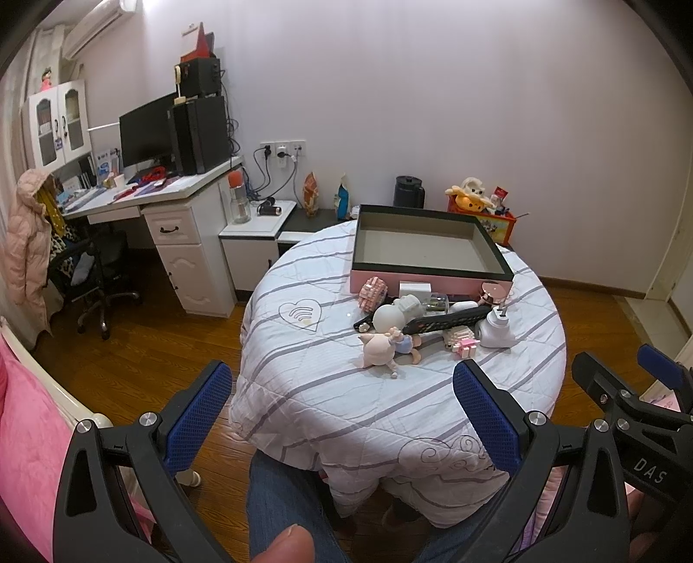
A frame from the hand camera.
From the viewpoint of this photo, pixel (202, 430) is 77 millimetres away.
From the camera's viewpoint, the closer of pixel (552, 359) and pixel (512, 93) is pixel (552, 359).
The image puts pixel (514, 214) at a depth of 1291 millimetres.
Pixel (307, 401) appears at a camera distance of 290 millimetres.
The distance from the camera to pixel (289, 241) is 1178 millimetres.
The estimated depth of pixel (151, 353) from the camera is 1134 millimetres.
